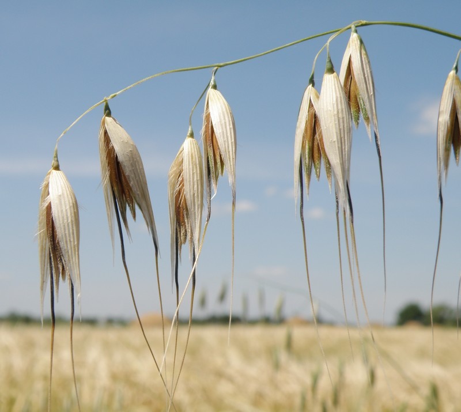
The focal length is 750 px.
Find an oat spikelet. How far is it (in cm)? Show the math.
Location: (362, 105)
Edges: (353, 27), (383, 320)
Span in pixels = sqrt((383 - 353)**2 + (320 - 27)**2) = 295 px
Physical span ~ 4.9 cm
Depth = focal length * physical span / span in pixels = 750 * 4.9 / 295 = 12.5 cm
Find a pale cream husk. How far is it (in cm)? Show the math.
Location: (62, 229)
Edges: (56, 295), (57, 170)
Span in pixels = sqrt((57 - 56)**2 + (295 - 170)**2) = 125 px
Physical span ~ 2.1 cm
Depth = focal length * physical span / span in pixels = 750 * 2.1 / 125 = 12.6 cm
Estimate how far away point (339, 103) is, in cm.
12.0
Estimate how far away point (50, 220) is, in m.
0.126
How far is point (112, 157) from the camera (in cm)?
12.4
